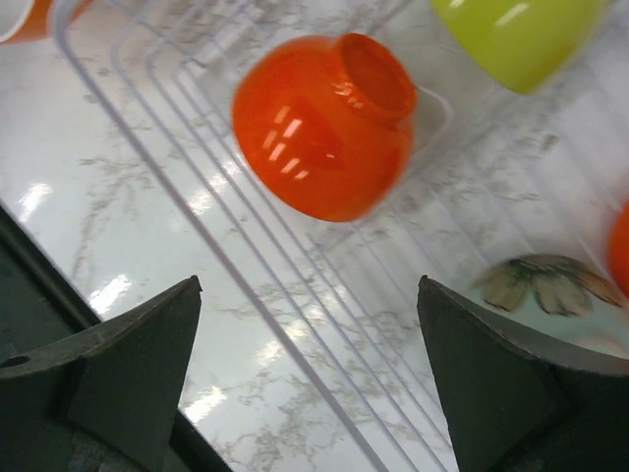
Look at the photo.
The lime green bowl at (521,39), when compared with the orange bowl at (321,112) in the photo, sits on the right.
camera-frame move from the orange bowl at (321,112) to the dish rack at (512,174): 0.142m right, 0.014m down and 0.094m forward
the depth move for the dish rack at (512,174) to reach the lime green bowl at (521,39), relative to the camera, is closer
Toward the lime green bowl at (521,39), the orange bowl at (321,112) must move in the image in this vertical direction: up.
